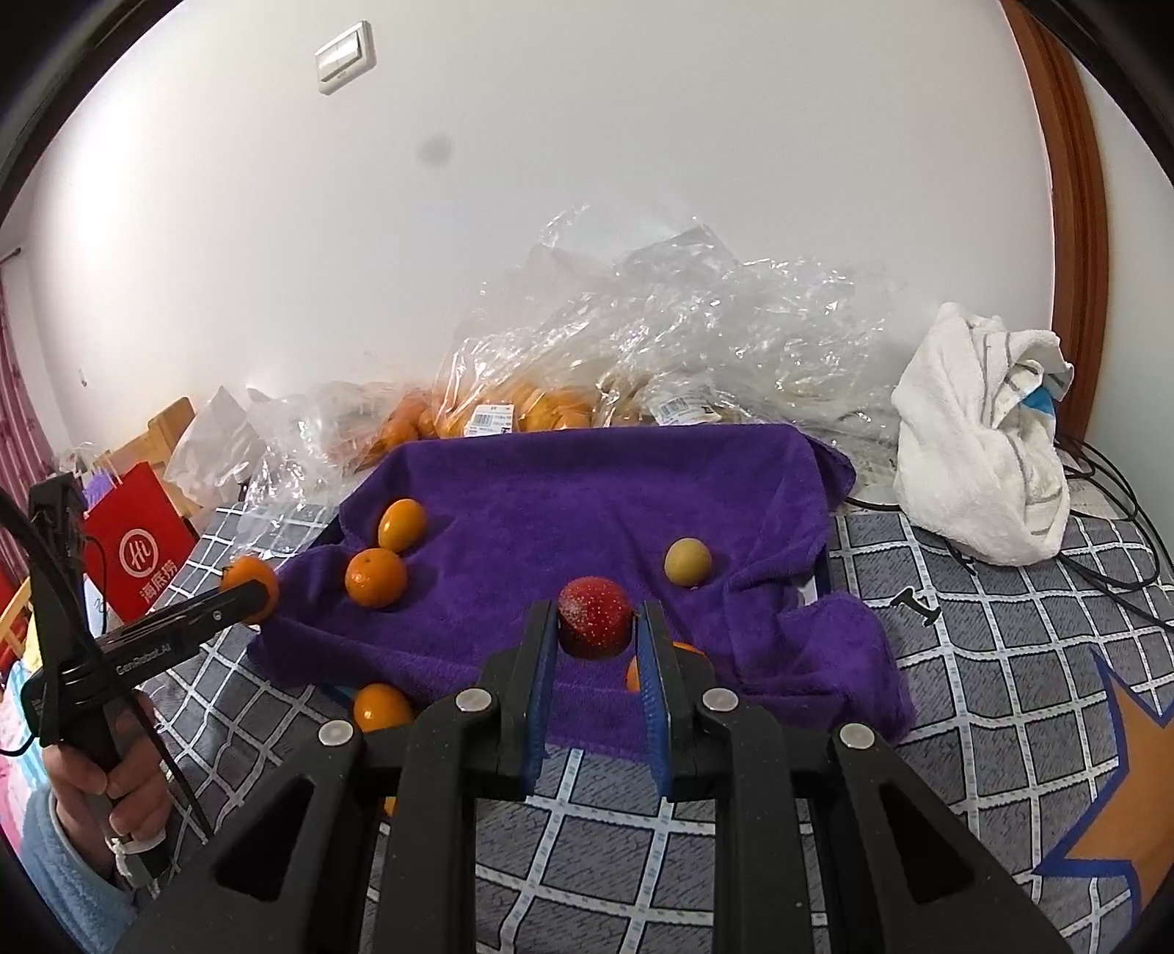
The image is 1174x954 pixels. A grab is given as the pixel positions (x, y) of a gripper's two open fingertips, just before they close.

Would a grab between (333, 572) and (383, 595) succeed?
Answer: No

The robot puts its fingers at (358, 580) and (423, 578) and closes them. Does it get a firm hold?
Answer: Yes

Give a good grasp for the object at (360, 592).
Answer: [[346, 616], [421, 562]]

